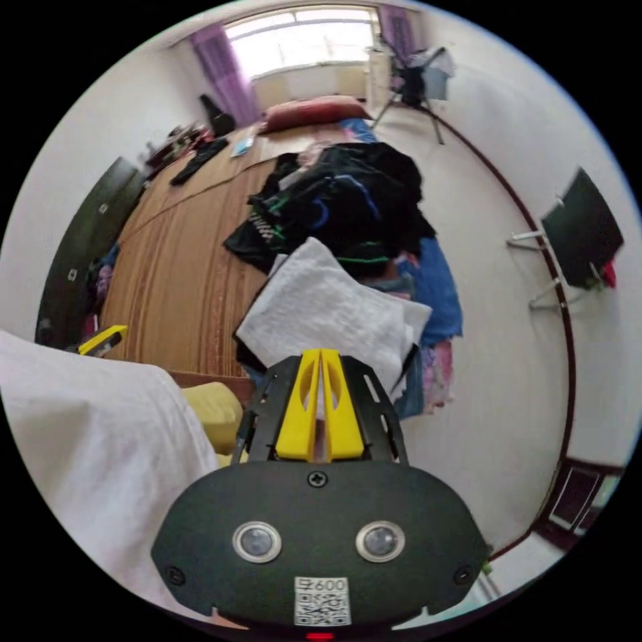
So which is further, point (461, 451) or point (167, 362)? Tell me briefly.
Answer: Point (461, 451), by depth.
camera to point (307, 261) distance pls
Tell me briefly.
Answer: Somewhere near 16.6 inches.
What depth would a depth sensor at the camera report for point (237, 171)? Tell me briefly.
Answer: About 33.5 inches from the camera.
